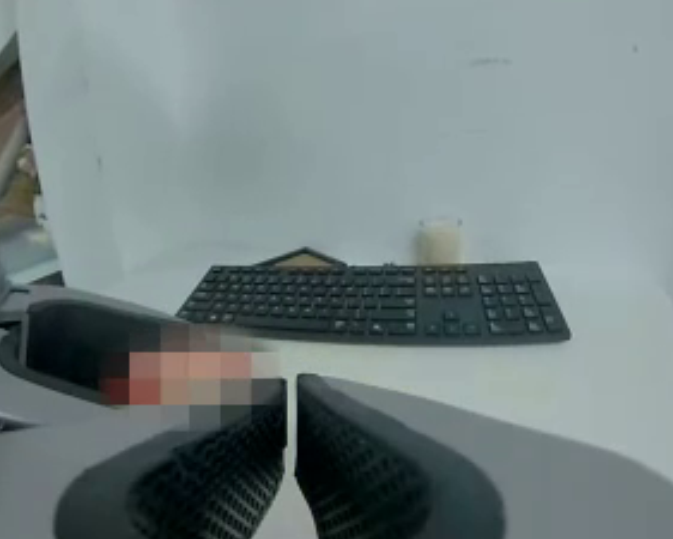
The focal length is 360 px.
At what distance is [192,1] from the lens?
1.818 ft

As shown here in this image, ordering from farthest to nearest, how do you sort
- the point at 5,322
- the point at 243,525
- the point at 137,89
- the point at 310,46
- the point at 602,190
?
the point at 137,89, the point at 310,46, the point at 602,190, the point at 5,322, the point at 243,525

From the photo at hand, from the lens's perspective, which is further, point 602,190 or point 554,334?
point 602,190

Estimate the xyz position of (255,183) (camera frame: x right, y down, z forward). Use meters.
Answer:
(-0.153, -0.161, 0.657)

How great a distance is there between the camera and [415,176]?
51.5 centimetres

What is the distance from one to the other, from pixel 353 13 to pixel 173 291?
528mm

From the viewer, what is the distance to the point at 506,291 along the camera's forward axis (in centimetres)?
41.2

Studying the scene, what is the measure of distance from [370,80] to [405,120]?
0.082m

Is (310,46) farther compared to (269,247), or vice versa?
(269,247)

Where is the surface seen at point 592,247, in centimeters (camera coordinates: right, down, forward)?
(34.1, -1.7, 44.2)

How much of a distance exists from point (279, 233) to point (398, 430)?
0.617 m

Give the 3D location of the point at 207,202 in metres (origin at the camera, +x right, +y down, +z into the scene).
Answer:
(-0.279, -0.140, 0.740)

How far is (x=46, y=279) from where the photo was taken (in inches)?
37.08

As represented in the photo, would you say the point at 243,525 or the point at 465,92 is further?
the point at 465,92

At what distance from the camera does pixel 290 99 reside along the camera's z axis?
554mm

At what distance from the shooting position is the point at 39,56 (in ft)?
1.899

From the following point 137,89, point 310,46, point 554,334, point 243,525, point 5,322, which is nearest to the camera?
point 243,525

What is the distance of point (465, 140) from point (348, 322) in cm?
28.6

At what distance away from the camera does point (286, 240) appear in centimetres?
67.6

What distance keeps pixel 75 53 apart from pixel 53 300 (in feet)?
2.100

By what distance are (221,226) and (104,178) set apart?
262mm

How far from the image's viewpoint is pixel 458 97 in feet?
1.450

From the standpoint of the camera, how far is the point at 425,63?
44.1cm
